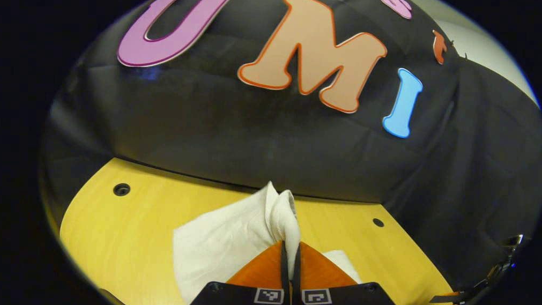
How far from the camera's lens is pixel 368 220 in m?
0.483

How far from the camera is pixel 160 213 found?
1.027ft

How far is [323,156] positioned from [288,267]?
406 mm

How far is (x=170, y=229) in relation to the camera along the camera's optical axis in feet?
0.922

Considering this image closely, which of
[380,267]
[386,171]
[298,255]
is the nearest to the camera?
[298,255]

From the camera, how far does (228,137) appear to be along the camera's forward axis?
39.3cm

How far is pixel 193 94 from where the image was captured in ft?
1.045

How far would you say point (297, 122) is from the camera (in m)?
0.400

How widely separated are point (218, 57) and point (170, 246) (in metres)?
0.423

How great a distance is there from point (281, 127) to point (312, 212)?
11.69 inches

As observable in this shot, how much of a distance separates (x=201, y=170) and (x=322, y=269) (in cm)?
41.3

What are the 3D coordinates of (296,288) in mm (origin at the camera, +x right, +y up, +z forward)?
(11, -82, 64)

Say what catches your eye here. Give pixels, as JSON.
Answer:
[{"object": "raised cloth", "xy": [243, 235]}]

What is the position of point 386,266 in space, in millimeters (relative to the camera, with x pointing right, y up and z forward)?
(300, -344, 280)

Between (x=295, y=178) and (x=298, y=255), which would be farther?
(x=295, y=178)

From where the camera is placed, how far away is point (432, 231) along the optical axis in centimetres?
55.9

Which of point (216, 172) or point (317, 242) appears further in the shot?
point (216, 172)

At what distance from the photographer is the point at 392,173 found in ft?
1.804
